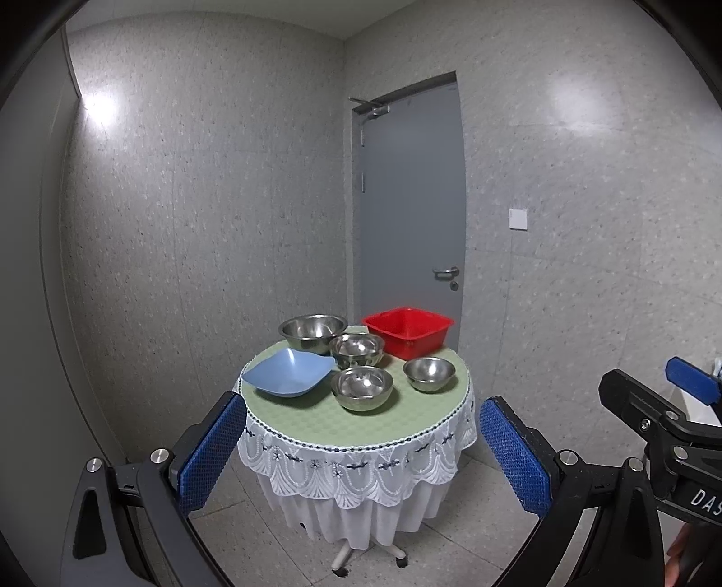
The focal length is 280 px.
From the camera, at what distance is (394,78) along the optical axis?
128.2 cm

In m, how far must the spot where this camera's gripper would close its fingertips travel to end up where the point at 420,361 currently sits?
0.503

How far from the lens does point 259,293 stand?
60.11 inches

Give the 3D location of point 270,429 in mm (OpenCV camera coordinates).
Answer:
(-151, 212, 417)

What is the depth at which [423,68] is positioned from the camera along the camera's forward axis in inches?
44.43

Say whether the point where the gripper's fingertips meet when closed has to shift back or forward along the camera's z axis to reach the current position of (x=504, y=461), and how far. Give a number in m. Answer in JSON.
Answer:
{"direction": "back", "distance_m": 0.052}

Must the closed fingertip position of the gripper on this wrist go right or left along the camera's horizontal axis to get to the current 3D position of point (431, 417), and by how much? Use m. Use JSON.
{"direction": "right", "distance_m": 0.131}

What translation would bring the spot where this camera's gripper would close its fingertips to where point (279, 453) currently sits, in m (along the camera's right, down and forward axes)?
(-0.135, 0.216, 0.275)

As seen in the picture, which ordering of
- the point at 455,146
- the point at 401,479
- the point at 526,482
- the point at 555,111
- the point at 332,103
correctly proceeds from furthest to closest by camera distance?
the point at 332,103 > the point at 455,146 > the point at 555,111 > the point at 401,479 > the point at 526,482

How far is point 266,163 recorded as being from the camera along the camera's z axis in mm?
1368

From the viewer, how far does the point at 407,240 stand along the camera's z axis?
1497 mm

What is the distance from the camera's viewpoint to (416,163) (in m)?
1.361

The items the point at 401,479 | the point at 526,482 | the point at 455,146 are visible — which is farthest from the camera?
the point at 455,146

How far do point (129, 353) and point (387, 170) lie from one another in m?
1.741

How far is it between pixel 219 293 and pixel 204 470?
1478mm

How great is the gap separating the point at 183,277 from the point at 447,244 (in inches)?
52.16

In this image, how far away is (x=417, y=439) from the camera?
42.4 centimetres

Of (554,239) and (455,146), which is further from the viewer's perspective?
(455,146)

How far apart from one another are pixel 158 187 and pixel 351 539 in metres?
1.521

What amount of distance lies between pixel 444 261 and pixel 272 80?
1.463 metres

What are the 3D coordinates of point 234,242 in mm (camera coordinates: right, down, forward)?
(-669, -318, 1355)

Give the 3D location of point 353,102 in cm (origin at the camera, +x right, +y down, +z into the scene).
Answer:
(-5.4, -137.9, 157.7)

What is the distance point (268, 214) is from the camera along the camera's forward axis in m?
1.457

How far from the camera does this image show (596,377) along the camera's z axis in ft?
2.641

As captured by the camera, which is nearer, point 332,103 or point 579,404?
point 579,404

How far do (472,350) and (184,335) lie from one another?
4.777 ft

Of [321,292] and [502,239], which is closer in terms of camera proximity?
[502,239]
